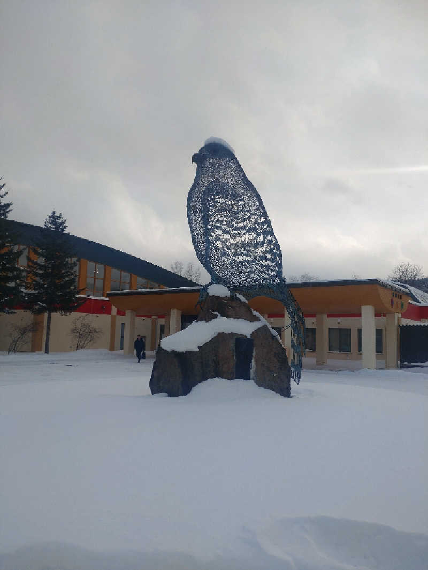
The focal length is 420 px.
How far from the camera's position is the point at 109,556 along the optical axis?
2699 mm

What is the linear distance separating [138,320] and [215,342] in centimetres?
2806

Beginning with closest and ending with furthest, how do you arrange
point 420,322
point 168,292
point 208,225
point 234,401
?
point 234,401
point 208,225
point 168,292
point 420,322

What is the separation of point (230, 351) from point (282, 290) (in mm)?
1509

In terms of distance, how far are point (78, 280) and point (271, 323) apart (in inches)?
621

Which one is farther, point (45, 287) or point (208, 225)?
point (45, 287)

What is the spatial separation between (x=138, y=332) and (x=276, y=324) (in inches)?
450

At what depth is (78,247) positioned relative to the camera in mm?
33344

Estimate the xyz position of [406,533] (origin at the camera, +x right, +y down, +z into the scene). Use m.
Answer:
(1.37, 1.77, 3.00)

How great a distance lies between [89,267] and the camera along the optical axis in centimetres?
3444

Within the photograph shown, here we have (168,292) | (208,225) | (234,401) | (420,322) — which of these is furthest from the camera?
(420,322)

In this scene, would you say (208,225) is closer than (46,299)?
Yes

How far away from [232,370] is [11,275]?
789 inches

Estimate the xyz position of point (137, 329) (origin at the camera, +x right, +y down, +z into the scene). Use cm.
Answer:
(-620, 359, 3425)

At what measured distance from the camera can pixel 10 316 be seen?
1099 inches

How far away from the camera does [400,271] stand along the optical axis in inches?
2219

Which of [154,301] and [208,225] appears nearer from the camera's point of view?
[208,225]

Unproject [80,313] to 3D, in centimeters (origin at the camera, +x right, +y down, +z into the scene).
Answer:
(-946, 199, 2986)

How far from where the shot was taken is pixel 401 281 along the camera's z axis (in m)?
53.0

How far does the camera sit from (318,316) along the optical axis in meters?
24.6

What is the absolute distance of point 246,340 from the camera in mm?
7625

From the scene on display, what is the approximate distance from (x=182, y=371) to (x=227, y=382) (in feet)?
2.56

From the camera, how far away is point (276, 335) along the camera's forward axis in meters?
7.59
